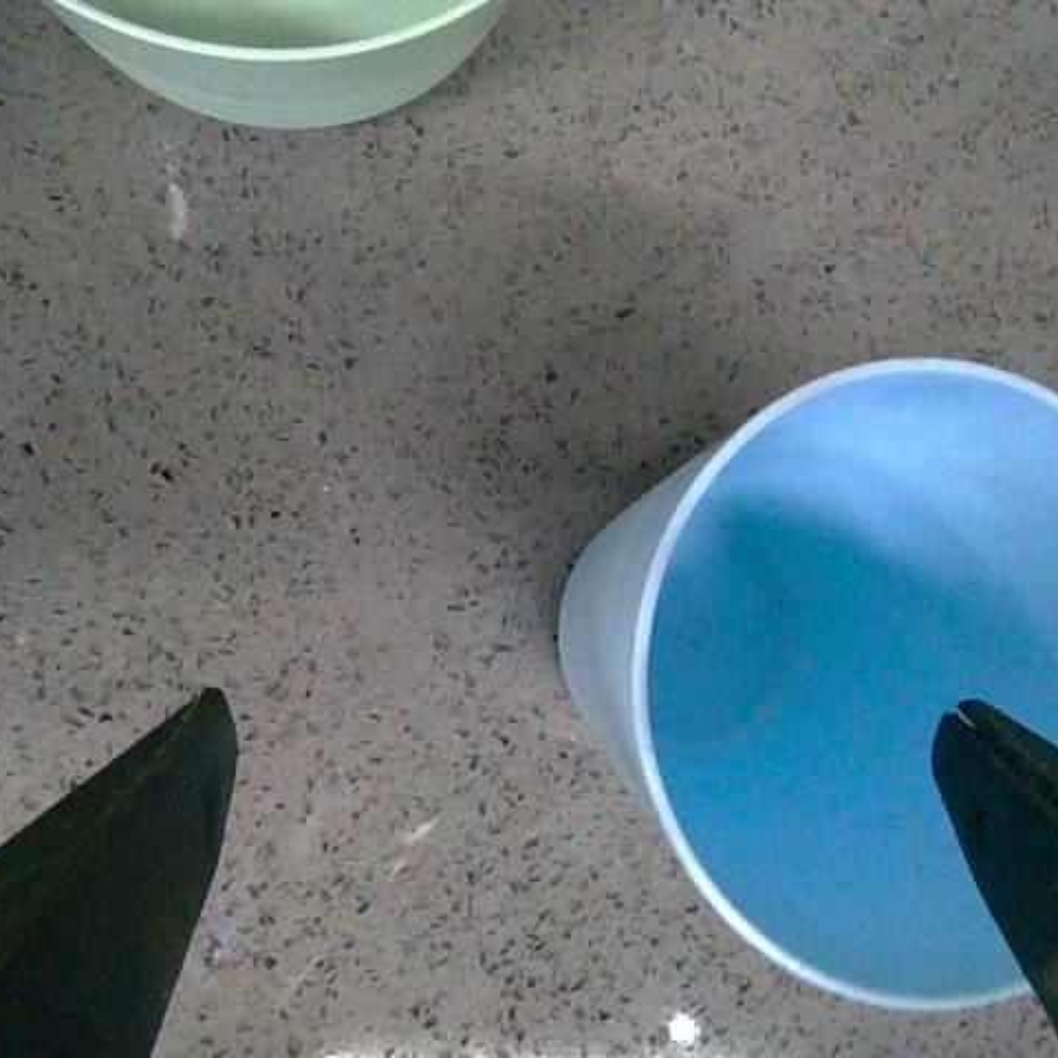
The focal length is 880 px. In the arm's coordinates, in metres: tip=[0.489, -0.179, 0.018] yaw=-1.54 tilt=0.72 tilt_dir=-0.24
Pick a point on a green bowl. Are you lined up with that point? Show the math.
Green bowl: pixel (272, 65)
Where the gripper would land if it went straight down: (447, 708)
Gap right in the picture ~ -0.040 m
Gap up in the picture ~ 0.099 m
Picture right, in the arm's axes = (cos(yaw), sin(yaw)) = (cos(-1.54), sin(-1.54)) = (0.031, -1.000)
Picture up, in the arm's axes = (-sin(yaw), cos(yaw)) = (1.000, 0.031)
Move = gap right * picture right + gap up * picture up = -0.040 * (0.031, -1.000) + 0.099 * (1.000, 0.031) = (0.098, 0.043) m
Target = tip + move = (0.489, -0.179) + (0.098, 0.043) = (0.587, -0.136) m
Distance to move = sqrt(0.098**2 + 0.043**2) = 0.107 m
Lined up (within 0.02 m)? 0.107 >= 0.02, so no
